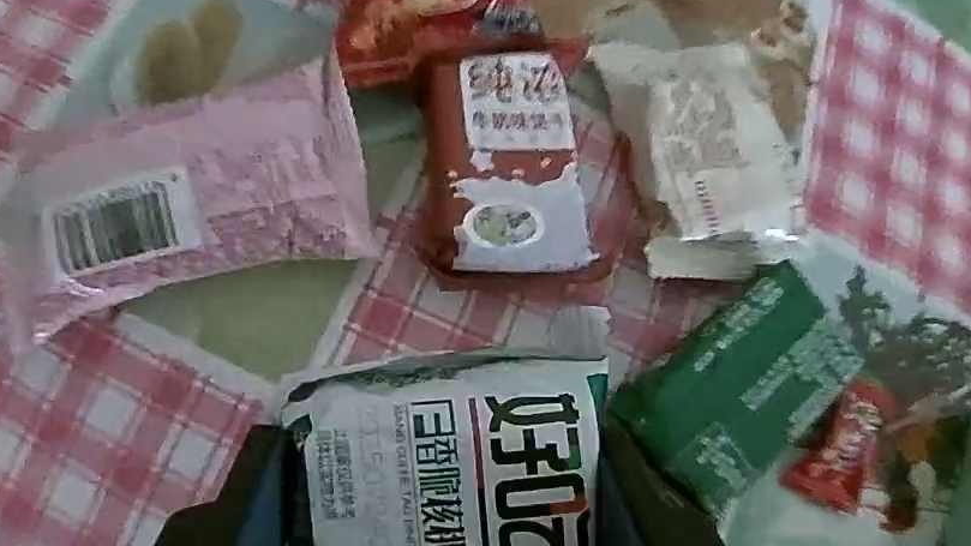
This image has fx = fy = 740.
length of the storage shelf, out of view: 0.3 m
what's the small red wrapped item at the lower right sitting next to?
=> It's next to the green packet.
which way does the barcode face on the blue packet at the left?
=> The packet with the barcode at the left is pink, not blue, and its barcode faces up toward the camera.
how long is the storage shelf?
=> The storage shelf is 0.3 m long.
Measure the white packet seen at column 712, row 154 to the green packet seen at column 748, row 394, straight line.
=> about 7.5 centimetres
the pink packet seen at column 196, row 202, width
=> about 4.7 centimetres
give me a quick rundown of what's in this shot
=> Several packaged snacks in different colours are spread over a red and white checked cloth with printed pictures, with a white packet with large Chinese characters between dark gripper fingers at the bottom.
